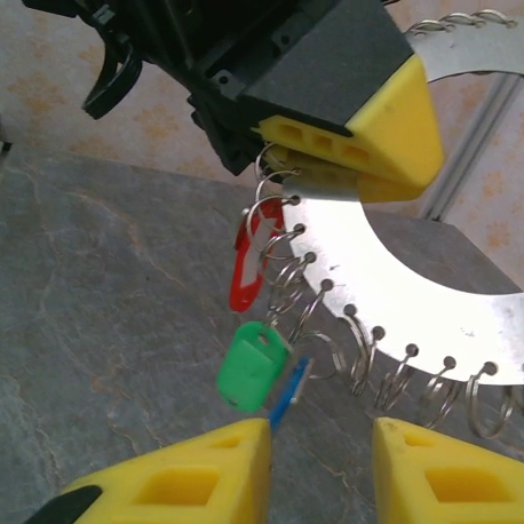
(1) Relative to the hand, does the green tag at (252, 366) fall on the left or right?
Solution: Easy: left.
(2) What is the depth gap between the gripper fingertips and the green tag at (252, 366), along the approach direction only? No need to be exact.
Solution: Approx. 5 cm.
